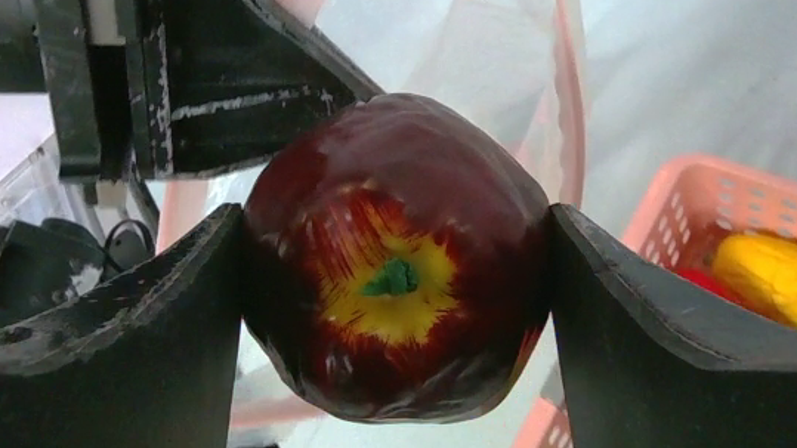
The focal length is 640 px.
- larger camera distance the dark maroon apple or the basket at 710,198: The basket.
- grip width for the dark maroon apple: 57 millimetres.
